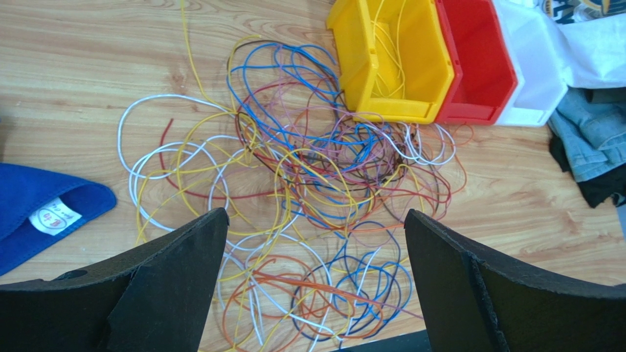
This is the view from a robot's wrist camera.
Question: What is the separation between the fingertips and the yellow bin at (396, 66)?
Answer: Something like 37.0 cm.

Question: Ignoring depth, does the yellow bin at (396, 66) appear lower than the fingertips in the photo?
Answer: No.

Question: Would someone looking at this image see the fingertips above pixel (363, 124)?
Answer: No.

